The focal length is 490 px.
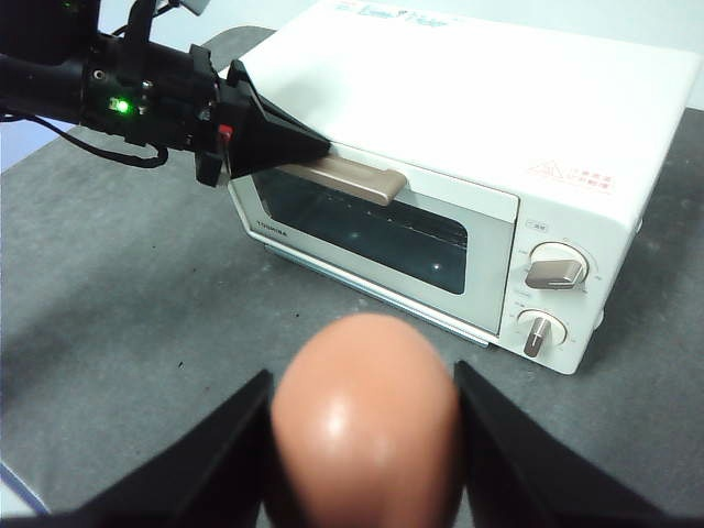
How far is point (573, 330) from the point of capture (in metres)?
0.365

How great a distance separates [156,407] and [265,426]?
1.321ft

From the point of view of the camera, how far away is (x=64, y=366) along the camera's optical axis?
495mm

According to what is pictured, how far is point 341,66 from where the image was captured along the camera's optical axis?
0.427 m

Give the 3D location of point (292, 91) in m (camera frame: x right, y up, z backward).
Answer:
(-0.057, 0.140, -0.409)

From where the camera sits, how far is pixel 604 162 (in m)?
0.311

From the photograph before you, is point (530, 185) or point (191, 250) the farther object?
point (191, 250)

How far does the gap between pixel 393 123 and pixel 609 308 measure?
28.4 centimetres

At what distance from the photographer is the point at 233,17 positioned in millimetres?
958

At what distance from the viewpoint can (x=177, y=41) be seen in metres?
1.025

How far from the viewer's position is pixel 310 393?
94mm

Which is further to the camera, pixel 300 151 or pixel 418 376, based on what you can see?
pixel 300 151

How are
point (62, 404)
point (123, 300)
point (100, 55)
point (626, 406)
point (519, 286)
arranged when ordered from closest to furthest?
point (100, 55)
point (519, 286)
point (626, 406)
point (62, 404)
point (123, 300)

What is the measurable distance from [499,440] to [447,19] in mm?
460

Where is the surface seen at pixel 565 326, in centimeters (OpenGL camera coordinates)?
(15.1, -4.7, -36.7)

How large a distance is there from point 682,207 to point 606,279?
32.1 centimetres

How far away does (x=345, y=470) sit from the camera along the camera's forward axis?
8.6cm

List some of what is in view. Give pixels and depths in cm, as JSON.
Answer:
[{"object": "oven", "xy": [496, 111], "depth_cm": 36.0}, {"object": "reddish-brown egg", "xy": [363, 429], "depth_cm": 8.8}]
